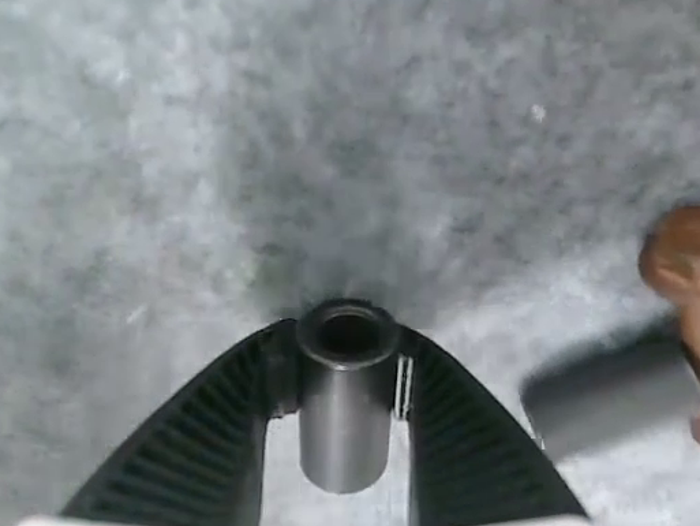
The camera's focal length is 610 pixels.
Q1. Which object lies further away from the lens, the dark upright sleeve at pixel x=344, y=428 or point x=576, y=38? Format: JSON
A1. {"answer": "dark upright sleeve at pixel x=344, y=428"}

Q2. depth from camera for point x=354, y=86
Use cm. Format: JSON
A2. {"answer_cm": 9.9}

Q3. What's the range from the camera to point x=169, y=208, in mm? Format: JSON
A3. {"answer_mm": 111}

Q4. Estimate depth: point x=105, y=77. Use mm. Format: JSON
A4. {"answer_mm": 96}

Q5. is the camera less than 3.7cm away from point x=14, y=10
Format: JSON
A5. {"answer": false}

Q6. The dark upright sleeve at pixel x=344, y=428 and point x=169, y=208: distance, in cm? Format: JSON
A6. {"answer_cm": 5.1}

